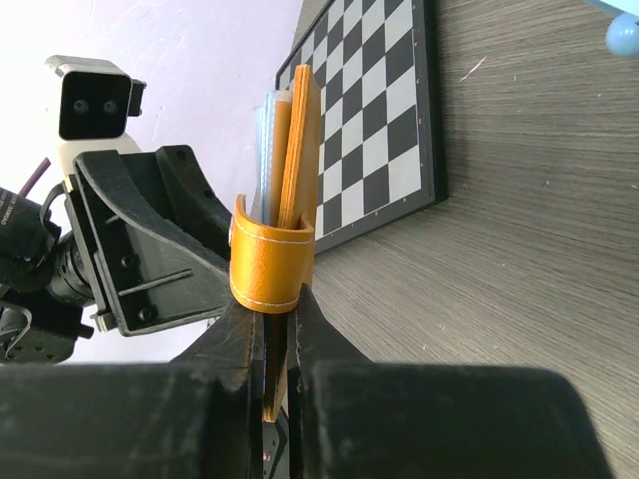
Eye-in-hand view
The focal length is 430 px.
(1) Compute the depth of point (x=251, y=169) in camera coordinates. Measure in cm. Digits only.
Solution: 77.7
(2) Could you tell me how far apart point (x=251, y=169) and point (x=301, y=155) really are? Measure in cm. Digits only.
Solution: 68.6
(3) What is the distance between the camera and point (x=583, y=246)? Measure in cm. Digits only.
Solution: 22.8
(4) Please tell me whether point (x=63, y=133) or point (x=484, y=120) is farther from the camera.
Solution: point (x=484, y=120)
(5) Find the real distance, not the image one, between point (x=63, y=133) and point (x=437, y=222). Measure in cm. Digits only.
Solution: 25.2
